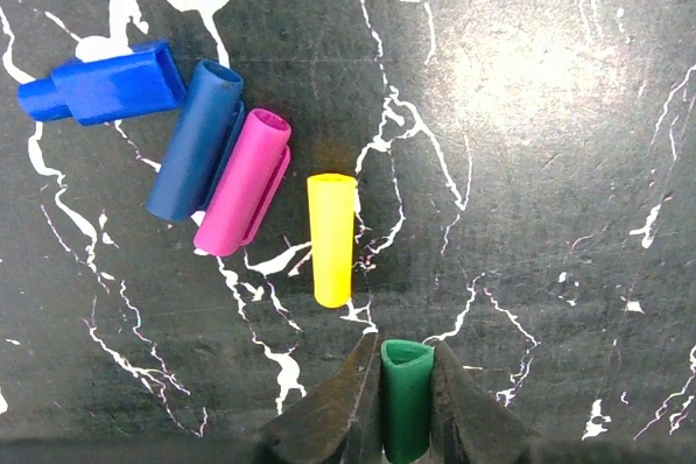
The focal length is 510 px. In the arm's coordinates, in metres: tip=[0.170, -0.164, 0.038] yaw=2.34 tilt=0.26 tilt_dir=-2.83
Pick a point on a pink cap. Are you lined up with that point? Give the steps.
Pink cap: pixel (250, 181)
Spot straight below the gripper: (407, 348)
Error right in the picture ≈ -0.038 m
Error up in the picture ≈ 0.048 m
Picture right, in the arm's axes = (cos(yaw), sin(yaw)) = (cos(2.34), sin(2.34)) = (-0.696, 0.718)
Picture up, in the arm's axes = (-sin(yaw), cos(yaw)) = (-0.718, -0.696)
Move = error right · picture right + error up · picture up = -0.038 · (-0.696, 0.718) + 0.048 · (-0.718, -0.696) = (-0.008, -0.061) m
New position = tip + move = (0.170, -0.164) + (-0.008, -0.061) = (0.162, -0.225) m
Distance to move = √((-0.008)² + (-0.061)²) = 0.062 m
Lined up (within 0.02 m)? 0.062 ≥ 0.02, so no
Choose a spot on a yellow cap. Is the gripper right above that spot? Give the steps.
Yellow cap: pixel (329, 187)
Spot straight below the gripper: (407, 348)
Error right in the picture ≈ -0.019 m
Error up in the picture ≈ 0.046 m
Picture right, in the arm's axes = (cos(yaw), sin(yaw)) = (cos(2.34), sin(2.34)) = (-0.696, 0.718)
Picture up, in the arm's axes = (-sin(yaw), cos(yaw)) = (-0.718, -0.696)
Move = error right · picture right + error up · picture up = -0.019 · (-0.696, 0.718) + 0.046 · (-0.718, -0.696) = (-0.020, -0.046) m
New position = tip + move = (0.170, -0.164) + (-0.020, -0.046) = (0.150, -0.210) m
Distance to move = √((-0.020)² + (-0.046)²) = 0.050 m
Lined up (within 0.02 m)? 0.050 ≥ 0.02, so no
